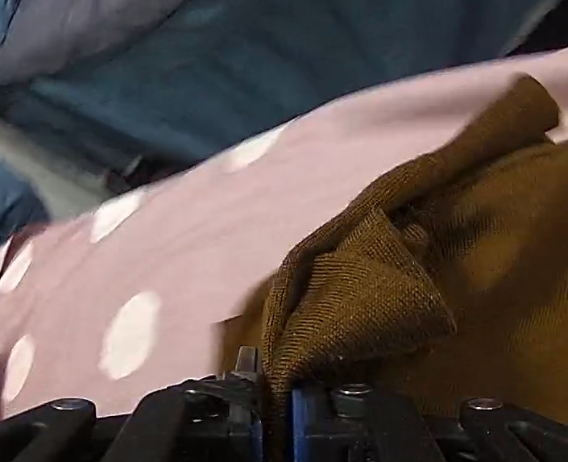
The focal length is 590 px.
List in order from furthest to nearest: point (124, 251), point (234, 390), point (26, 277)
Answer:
point (26, 277)
point (124, 251)
point (234, 390)

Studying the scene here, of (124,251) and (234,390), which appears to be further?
(124,251)

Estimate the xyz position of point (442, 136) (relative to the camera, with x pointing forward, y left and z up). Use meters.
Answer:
(0.320, -0.088, 0.052)

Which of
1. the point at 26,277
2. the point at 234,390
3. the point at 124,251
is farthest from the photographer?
the point at 26,277

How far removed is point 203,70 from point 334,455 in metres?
1.032

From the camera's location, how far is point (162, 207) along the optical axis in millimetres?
511

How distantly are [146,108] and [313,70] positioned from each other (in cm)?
50.9

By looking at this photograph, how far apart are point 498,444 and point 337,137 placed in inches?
12.84

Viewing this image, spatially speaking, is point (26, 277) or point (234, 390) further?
point (26, 277)

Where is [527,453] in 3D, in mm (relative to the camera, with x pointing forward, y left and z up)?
(73, -33, -31)

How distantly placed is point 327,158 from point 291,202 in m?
0.038

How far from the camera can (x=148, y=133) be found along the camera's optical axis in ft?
4.402

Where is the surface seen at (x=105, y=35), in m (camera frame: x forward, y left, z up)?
(1.036, 0.332, 0.362)

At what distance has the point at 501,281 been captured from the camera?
0.171 m

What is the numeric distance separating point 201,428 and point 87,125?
1.408 metres

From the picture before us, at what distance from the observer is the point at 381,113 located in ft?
1.203

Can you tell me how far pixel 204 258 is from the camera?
1.430 ft

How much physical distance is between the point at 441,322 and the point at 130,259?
421 mm

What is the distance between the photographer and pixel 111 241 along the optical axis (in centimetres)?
54.9

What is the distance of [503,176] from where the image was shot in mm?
176

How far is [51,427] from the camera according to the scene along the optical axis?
3.02 inches

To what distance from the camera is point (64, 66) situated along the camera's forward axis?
1.222 m
